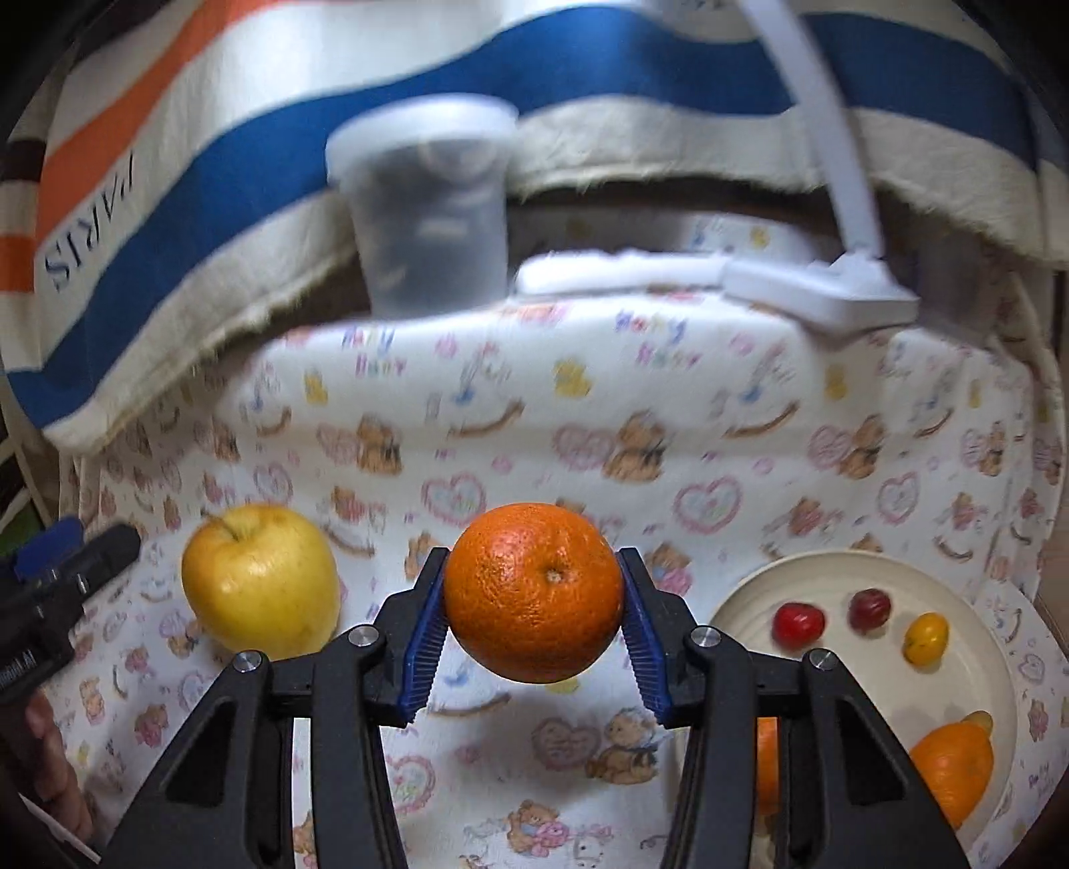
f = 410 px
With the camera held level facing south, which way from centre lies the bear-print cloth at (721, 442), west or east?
West.
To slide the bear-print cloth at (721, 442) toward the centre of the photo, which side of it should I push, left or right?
Right.
